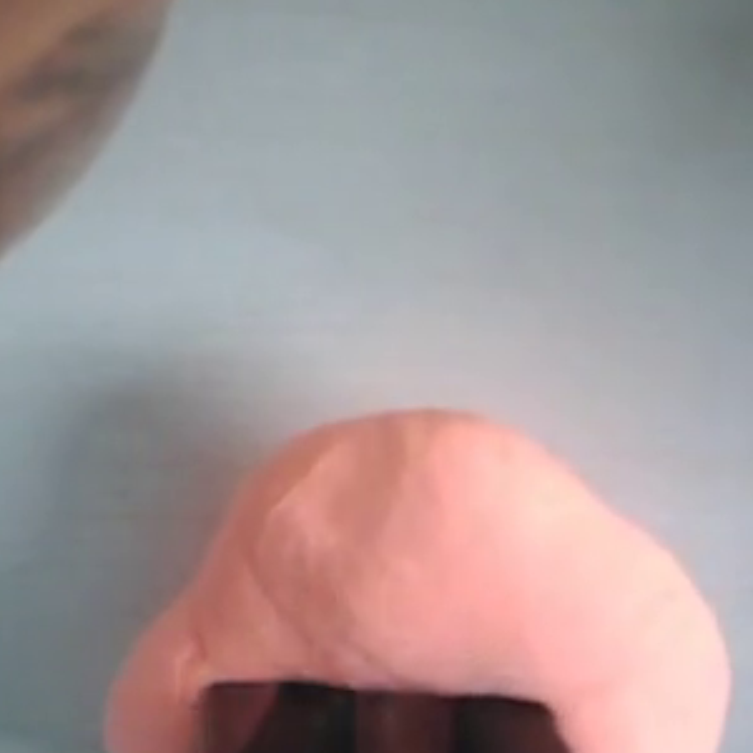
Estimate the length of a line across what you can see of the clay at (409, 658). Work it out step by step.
Physical size ≈ 5.3 cm
Endpoints: (174, 601), (720, 734)
Size in pixels = sqrt((720 - 174)^2 + (734 - 601)^2) = 562 px
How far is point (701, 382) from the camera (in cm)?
13.1
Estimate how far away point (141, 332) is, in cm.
13.2
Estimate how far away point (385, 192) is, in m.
0.126
